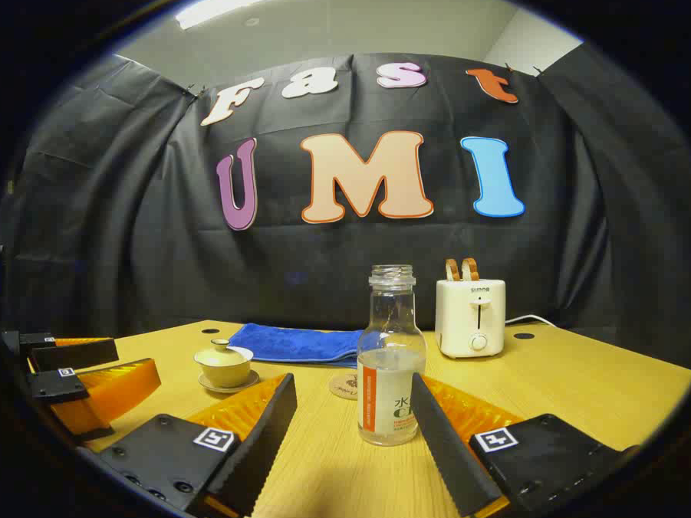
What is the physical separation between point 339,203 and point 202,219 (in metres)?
0.496

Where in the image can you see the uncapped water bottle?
(391, 358)

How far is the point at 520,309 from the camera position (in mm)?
520

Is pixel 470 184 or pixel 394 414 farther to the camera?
pixel 470 184

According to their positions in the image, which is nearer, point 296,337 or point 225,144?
point 296,337

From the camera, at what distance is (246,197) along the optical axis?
651mm

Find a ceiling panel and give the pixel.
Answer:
(235,4)

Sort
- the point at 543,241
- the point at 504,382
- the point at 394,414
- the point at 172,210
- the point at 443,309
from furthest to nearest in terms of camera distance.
the point at 172,210
the point at 543,241
the point at 443,309
the point at 504,382
the point at 394,414

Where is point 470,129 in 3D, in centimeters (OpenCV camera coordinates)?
(37.4, -48.1, 51.8)

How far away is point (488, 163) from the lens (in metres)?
0.516

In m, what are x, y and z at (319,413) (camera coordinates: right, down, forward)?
(-0.037, 0.217, 0.227)

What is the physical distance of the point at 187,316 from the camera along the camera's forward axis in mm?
693

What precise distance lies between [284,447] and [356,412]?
114 millimetres

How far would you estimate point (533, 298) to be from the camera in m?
0.509

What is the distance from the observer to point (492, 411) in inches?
2.67

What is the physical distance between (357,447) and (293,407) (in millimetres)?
126

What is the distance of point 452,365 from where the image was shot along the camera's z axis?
341 mm

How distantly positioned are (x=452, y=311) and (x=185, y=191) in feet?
2.977

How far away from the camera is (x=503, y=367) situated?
0.292 meters
